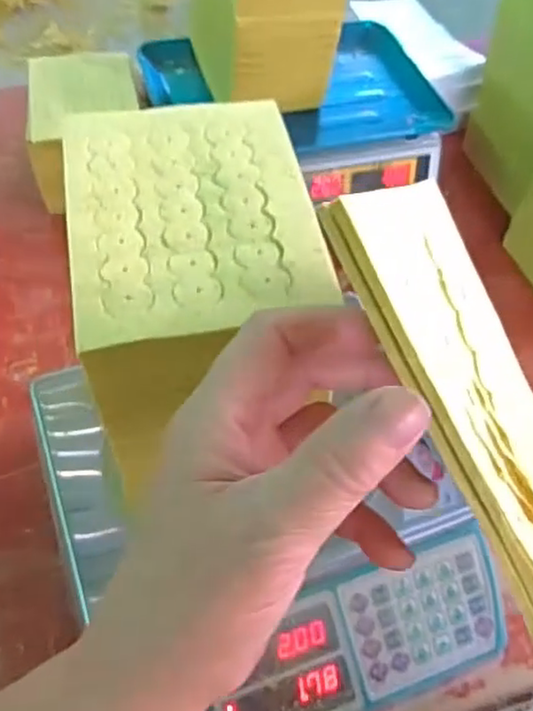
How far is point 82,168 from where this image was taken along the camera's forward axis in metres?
0.337

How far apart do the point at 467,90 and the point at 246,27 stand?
369 millimetres

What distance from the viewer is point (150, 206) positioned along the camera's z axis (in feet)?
1.069

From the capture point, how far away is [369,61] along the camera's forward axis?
0.844 m

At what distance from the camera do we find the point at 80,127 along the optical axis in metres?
0.355

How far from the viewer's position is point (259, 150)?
35.0 centimetres

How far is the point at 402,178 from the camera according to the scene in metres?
0.788

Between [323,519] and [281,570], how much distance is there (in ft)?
0.061

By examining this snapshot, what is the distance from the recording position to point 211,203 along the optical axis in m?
0.329

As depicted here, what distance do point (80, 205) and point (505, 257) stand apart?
59.5 centimetres

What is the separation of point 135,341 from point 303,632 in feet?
0.933

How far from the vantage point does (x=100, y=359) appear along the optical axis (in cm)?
27.7

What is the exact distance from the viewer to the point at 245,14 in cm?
65.9

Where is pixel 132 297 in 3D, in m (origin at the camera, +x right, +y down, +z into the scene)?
(-0.060, -0.025, 0.289)

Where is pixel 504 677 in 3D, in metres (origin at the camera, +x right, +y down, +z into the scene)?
(0.188, 0.257, 0.502)

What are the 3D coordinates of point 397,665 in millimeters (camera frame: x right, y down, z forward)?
(95, 229, 466)

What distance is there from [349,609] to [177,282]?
0.958 ft

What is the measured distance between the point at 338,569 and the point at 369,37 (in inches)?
27.48
